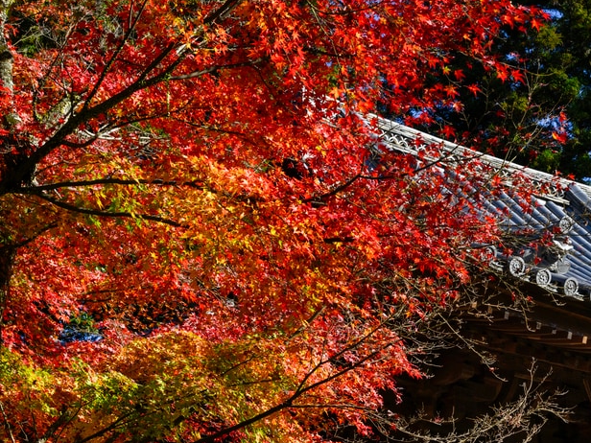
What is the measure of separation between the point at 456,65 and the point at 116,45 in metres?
22.4

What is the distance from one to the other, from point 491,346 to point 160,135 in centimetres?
461

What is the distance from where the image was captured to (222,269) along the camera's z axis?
778 centimetres

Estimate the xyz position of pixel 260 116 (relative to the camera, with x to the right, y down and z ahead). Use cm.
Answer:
(-22, -66, 687)

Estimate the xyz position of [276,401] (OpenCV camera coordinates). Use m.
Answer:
(-0.13, 1.27, 7.62)

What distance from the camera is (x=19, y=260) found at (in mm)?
8140

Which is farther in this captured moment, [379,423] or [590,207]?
[590,207]

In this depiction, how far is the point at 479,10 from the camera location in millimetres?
6932

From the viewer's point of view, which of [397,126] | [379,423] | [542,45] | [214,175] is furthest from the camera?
[542,45]

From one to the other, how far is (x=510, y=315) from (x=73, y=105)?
4502mm

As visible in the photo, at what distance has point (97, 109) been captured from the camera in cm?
575

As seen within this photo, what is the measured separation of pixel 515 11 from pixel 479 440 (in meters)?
4.77

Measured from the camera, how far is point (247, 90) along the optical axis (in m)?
6.82

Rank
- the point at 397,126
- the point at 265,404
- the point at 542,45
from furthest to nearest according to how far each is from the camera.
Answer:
1. the point at 542,45
2. the point at 397,126
3. the point at 265,404

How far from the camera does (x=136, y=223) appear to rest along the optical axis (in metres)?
6.37

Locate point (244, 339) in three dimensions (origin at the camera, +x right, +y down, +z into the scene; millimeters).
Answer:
(-360, 835, 7604)

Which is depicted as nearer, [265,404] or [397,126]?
[265,404]

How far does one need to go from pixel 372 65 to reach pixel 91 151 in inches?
71.7

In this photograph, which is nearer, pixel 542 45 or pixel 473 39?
pixel 473 39

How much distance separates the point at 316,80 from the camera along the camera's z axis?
6594mm

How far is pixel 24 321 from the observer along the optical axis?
890cm

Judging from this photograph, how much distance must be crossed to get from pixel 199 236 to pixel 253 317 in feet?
7.13

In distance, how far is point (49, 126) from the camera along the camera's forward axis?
23.1 feet
